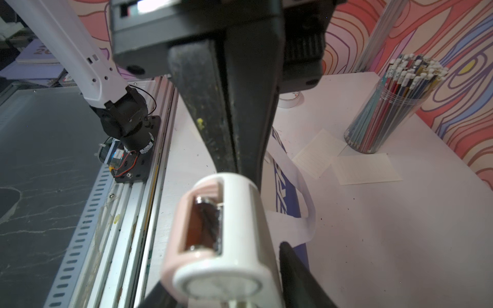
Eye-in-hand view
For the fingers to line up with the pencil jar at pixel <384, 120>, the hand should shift 30 cm to the right.
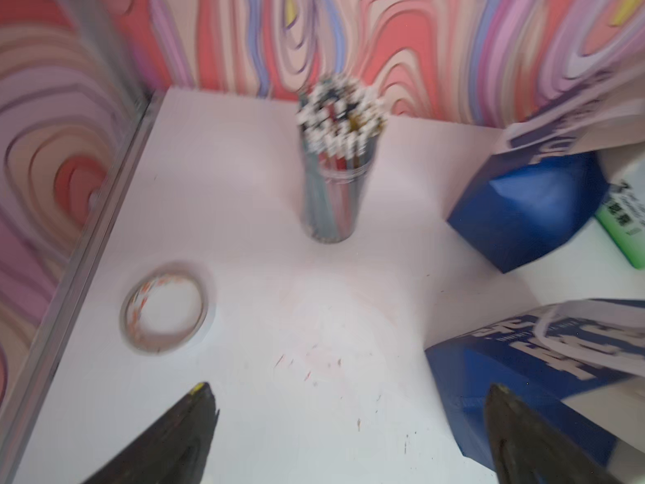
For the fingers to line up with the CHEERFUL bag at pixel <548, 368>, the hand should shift 14 cm to the right.
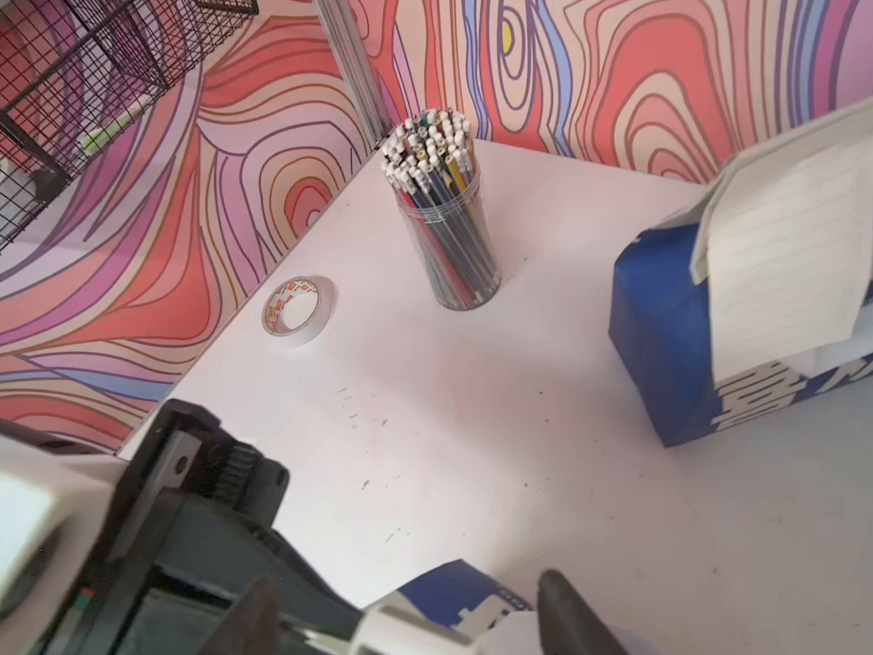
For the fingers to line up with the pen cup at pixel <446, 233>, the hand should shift 3 cm to the right.
